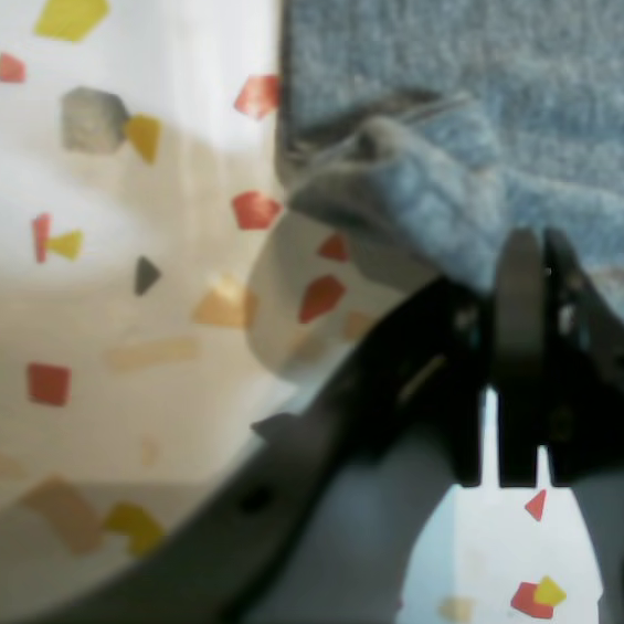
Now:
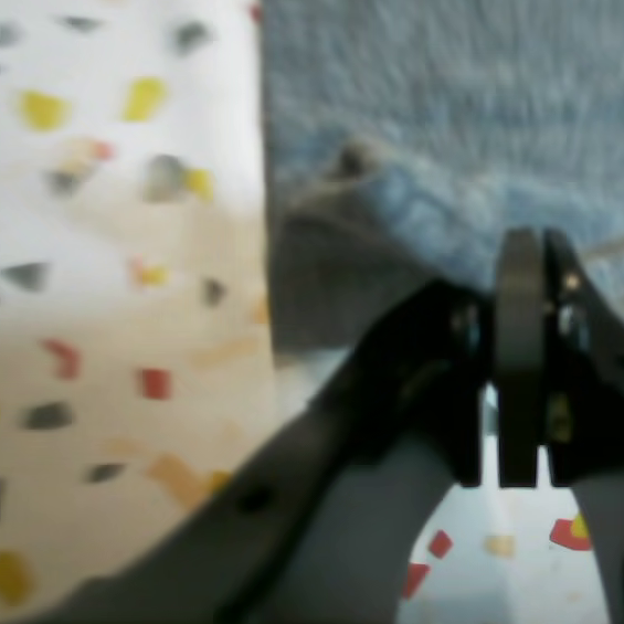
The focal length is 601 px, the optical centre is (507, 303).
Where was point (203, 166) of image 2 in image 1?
[150, 114]
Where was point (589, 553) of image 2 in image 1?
[547, 621]
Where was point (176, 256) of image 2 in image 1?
[96, 223]
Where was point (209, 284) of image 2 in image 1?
[141, 265]
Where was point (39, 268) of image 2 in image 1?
out of view
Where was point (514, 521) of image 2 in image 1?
[474, 586]
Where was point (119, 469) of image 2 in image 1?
out of view
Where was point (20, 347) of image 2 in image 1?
out of view
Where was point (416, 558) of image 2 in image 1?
hidden
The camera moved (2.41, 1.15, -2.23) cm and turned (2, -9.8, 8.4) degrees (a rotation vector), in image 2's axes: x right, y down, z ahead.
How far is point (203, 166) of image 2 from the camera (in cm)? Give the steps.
Match in image 1: (150, 114)
Lens distortion: small
Corrected for the turn = (150, 114) rotated by (-2, 9.8, -8.4) degrees = (260, 193)
Parallax in x = 260 - 203 = 57 px
Pixels from centre = 260 - 507 = -247 px
Depth = (focal length * move right - pixels from centre * move ahead) / parallax = (601 * 2.41 - (-247) * (-2.23)) / 57 = (1448.41 - 550.81) / 57 = 897.6 / 57 = 15.7 cm
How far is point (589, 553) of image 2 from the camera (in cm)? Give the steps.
Match in image 1: (547, 621)
Lens distortion: small
Corrected for the turn = (547, 621) rotated by (-2, 9.8, -8.4) degrees = (705, 642)
Parallax in x = 705 - 589 = 116 px
Pixels from centre = 705 - 507 = 198 px
Depth = (focal length * move right - pixels from centre * move ahead) / parallax = (601 * 2.41 - 198 * (-2.23)) / 116 = (1448.41 - (-441.54)) / 116 = 1889.95 / 116 = 16.3 cm
